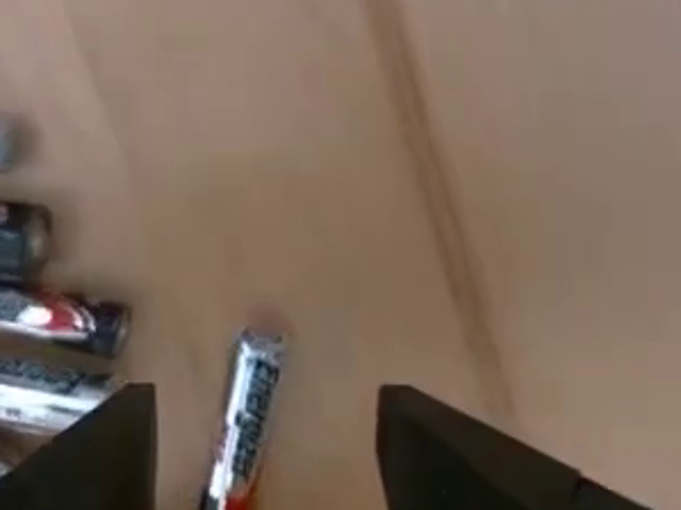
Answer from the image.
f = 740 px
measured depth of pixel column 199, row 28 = 129 millimeters
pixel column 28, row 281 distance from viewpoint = 134 millimeters
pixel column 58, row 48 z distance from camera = 129 millimeters
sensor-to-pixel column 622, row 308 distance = 139 millimeters
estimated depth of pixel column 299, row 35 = 129 millimeters
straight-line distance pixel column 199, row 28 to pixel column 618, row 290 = 86 millimeters
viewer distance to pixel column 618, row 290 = 138 millimeters
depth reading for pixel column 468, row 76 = 131 millimeters
